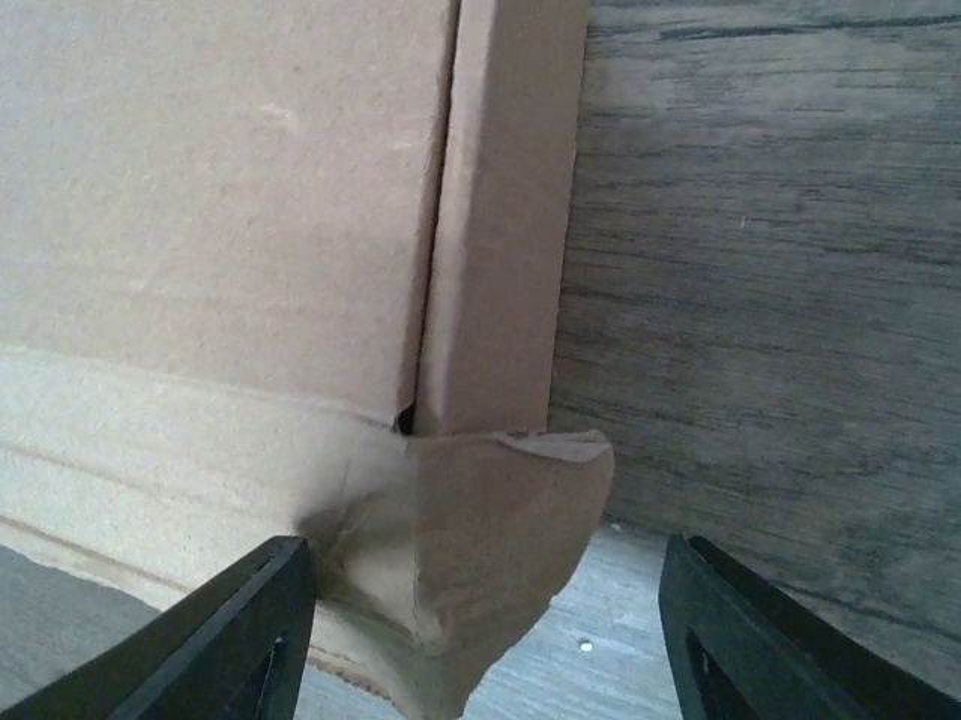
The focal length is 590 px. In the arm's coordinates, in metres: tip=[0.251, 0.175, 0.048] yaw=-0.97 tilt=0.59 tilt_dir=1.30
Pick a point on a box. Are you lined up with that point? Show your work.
Box: pixel (286, 213)
Where the gripper would land: (487, 571)
Gap right in the picture ≈ -0.027 m
Gap up in the picture ≈ 0.057 m
Picture right, in the arm's axes = (cos(yaw), sin(yaw)) = (cos(-0.97), sin(-0.97)) = (0.565, -0.825)
Picture up, in the arm's axes = (-sin(yaw), cos(yaw)) = (0.825, 0.565)
Move = gap right × picture right + gap up × picture up = -0.027 × (0.565, -0.825) + 0.057 × (0.825, 0.565) = (0.032, 0.054) m
Goal = tip + move = (0.251, 0.175) + (0.032, 0.054) = (0.283, 0.229) m
Length of the move = √(0.032² + 0.054²) = 0.063 m
Lined up (within 0.02 m)? 0.063 ≥ 0.02, so no
